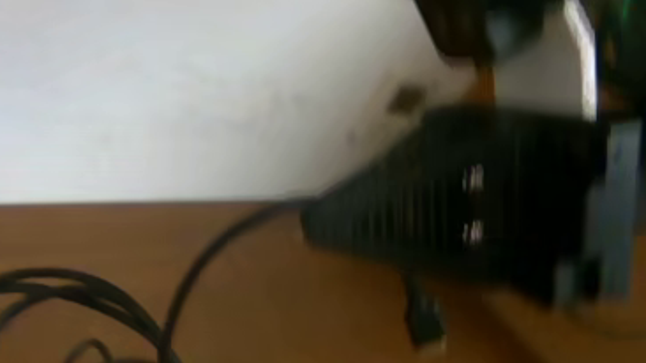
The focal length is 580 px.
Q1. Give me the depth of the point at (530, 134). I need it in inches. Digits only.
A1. 8.6

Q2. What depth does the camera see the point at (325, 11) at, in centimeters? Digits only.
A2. 73.6

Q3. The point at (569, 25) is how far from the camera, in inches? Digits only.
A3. 8.7

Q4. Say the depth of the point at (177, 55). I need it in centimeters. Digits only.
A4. 64.1

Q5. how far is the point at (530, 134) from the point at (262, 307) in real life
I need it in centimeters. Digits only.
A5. 55.1

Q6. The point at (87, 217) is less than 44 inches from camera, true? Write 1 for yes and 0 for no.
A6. 1

